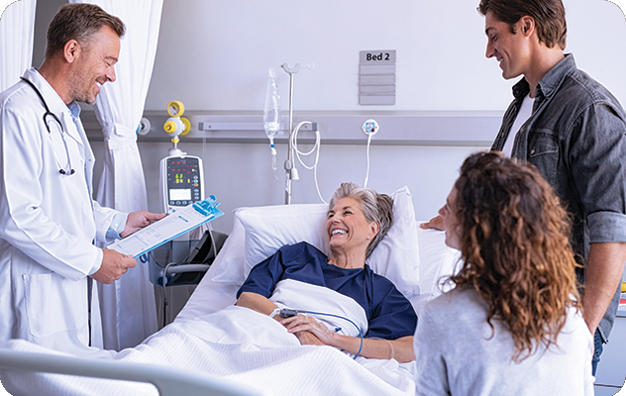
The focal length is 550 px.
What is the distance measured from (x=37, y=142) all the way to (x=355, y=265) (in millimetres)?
1198

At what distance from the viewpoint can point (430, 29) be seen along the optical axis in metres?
2.65

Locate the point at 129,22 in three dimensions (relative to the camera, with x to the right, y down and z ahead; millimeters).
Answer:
(-854, -817, 2549)

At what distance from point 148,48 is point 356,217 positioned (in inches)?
53.5

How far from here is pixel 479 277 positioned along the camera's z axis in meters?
0.87

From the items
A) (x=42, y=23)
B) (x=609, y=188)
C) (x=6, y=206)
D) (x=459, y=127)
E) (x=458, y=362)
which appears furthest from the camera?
(x=42, y=23)

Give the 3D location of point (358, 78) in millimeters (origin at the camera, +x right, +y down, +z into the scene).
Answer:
(227, -602, 2768)

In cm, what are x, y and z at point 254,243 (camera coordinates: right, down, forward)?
(-24, 18, 225)

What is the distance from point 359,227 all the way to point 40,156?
1143mm

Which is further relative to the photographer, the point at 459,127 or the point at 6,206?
the point at 459,127

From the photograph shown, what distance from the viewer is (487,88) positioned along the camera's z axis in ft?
8.64

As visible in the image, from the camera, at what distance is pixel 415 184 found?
9.05ft

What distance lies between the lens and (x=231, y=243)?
8.04 ft

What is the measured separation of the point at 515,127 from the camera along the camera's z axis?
1.65 metres

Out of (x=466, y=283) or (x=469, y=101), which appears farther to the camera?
(x=469, y=101)

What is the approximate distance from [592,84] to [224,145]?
2.02m

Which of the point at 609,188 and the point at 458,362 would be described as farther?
the point at 609,188

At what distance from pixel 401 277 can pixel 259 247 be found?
59cm

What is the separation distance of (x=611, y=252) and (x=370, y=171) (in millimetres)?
1640

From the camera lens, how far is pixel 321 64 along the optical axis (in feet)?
9.17

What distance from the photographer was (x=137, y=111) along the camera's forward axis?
2670 millimetres

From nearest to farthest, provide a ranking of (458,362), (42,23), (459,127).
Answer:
(458,362)
(459,127)
(42,23)

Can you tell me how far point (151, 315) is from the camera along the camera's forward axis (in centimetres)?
271
